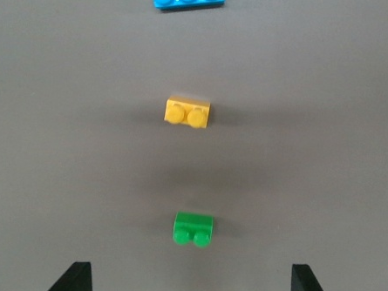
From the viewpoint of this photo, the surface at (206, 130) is 53.7 centimetres away.
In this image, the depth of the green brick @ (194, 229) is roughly 54.9 centimetres.
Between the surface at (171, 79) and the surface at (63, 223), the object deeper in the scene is the surface at (63, 223).
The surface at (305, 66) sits 49.4 centimetres from the camera.
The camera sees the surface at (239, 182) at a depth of 56.2 centimetres.
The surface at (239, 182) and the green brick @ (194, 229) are 10.7 centimetres apart.
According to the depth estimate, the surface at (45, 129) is 55.5 centimetres from the camera.
